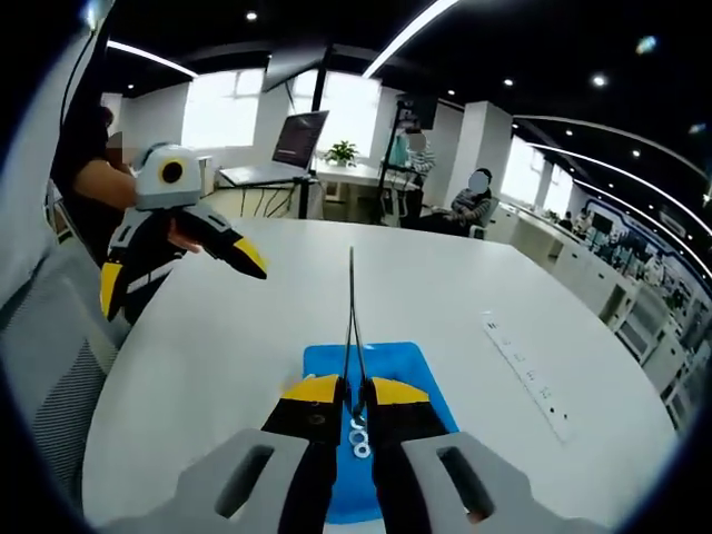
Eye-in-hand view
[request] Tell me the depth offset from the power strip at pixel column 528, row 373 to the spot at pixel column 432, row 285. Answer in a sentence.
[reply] The spot at pixel column 432, row 285 is farther from the camera than the power strip at pixel column 528, row 373 by 19.7 cm.
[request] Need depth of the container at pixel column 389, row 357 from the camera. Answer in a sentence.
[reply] The container at pixel column 389, row 357 appears at a camera distance of 24.3 cm.
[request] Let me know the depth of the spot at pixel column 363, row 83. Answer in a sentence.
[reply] In this image, the depth of the spot at pixel column 363, row 83 is roughly 327.3 cm.
